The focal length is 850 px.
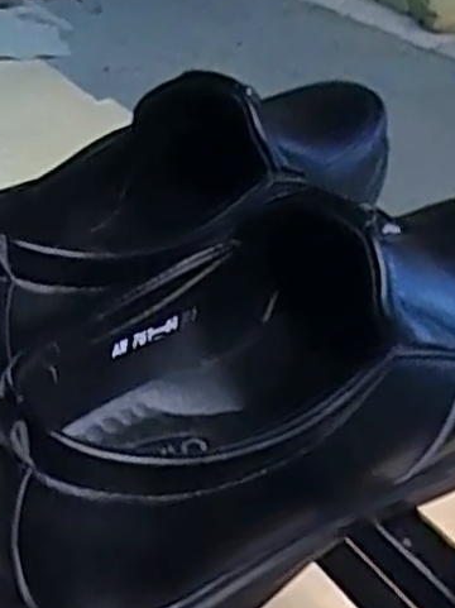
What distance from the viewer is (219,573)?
0.256 meters

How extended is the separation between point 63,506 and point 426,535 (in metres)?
0.155

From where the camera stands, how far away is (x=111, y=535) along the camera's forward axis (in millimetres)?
231

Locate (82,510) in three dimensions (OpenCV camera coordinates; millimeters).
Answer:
(-38, 55, 222)

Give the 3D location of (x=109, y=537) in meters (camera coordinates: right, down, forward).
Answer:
(-0.033, 0.065, 0.232)

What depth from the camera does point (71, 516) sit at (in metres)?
0.223

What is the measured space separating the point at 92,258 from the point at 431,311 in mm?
117

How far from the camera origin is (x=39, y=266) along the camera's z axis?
0.923 feet

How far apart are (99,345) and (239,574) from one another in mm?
86

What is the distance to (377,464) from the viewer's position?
0.945 ft

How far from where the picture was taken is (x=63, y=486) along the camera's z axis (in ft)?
0.715

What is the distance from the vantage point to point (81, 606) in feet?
0.796

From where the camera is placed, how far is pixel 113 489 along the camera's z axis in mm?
222

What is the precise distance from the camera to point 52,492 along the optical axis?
219 mm

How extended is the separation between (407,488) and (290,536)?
0.169ft

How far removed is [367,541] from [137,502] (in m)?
0.110

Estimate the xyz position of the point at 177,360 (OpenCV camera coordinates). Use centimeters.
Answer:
(-1.8, 2.1, 31.0)
